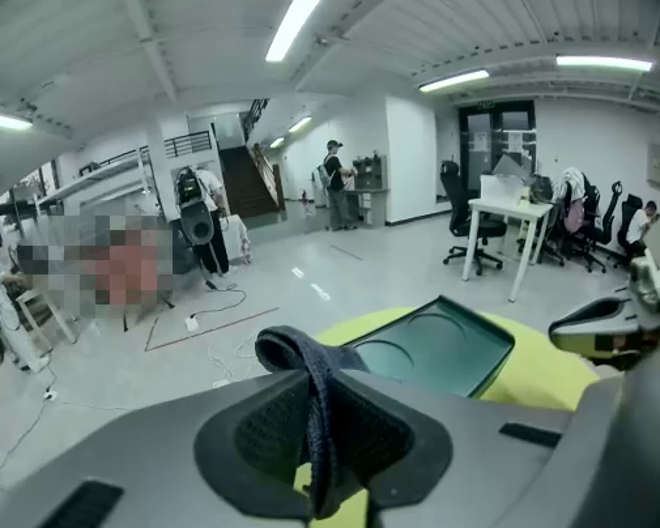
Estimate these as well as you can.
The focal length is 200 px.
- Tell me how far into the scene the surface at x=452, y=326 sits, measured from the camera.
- 252 mm
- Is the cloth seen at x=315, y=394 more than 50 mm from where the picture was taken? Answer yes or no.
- yes
